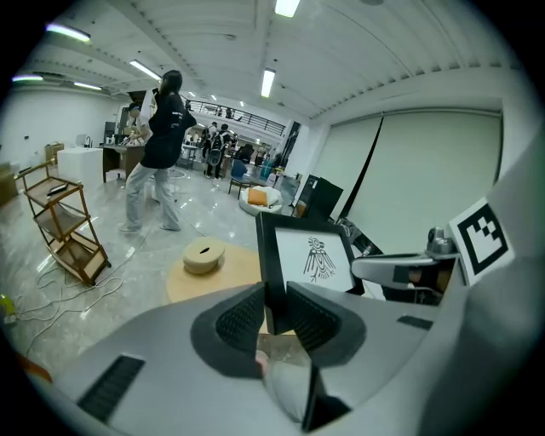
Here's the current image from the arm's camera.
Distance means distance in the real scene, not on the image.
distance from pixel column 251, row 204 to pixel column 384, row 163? 226 centimeters
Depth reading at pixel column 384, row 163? 142 centimeters
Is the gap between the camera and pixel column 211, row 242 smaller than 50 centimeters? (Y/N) N
